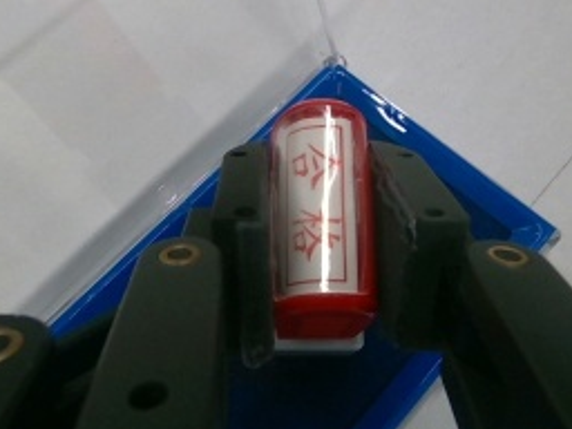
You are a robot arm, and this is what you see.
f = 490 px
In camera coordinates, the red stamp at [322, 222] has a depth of 3.9 in.
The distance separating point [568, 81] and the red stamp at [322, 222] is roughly 4.8 in.
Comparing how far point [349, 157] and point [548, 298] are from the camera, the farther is point [349, 157].
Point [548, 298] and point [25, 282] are 5.5 in apart.
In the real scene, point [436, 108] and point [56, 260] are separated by 5.2 in, point to point.
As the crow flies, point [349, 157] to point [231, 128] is 2.7 in.
